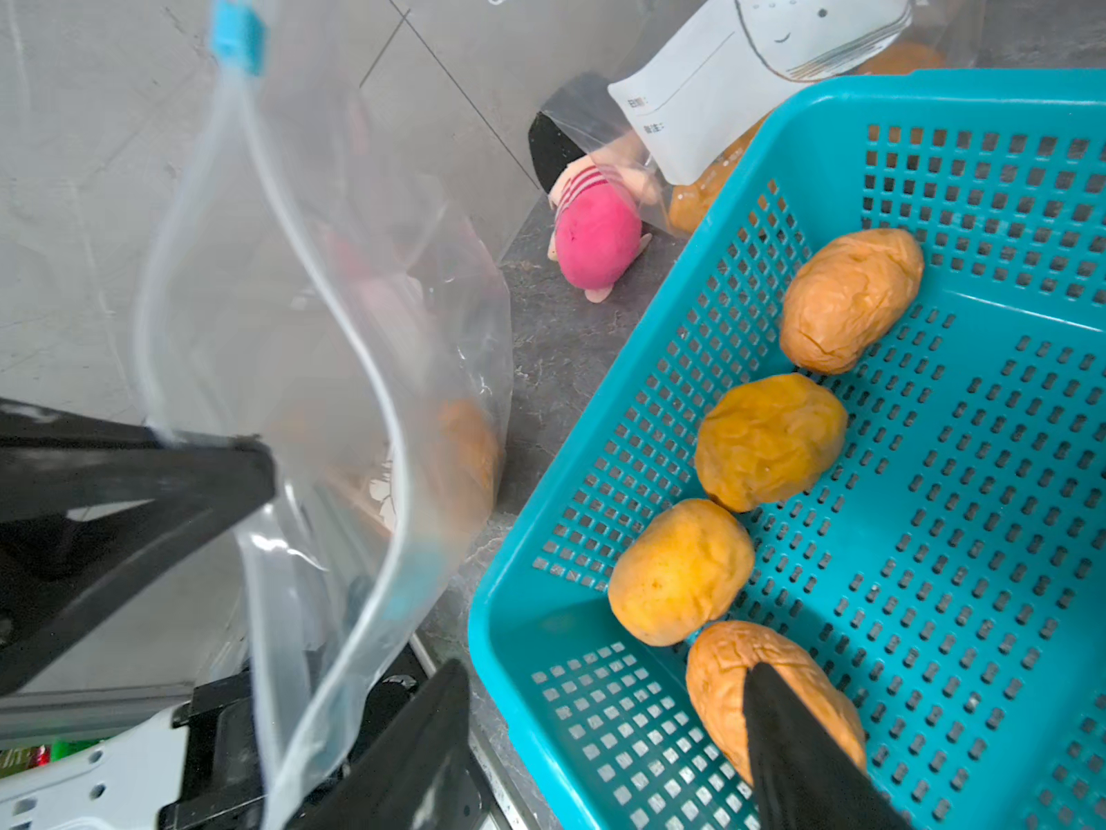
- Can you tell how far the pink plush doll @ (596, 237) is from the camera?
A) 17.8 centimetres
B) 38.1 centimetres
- B)
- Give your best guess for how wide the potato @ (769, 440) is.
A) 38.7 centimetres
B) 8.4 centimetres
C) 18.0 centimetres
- B)
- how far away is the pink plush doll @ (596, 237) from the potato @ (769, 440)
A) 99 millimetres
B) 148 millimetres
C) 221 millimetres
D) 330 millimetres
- C)
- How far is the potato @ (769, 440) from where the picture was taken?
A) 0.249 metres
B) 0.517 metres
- A)
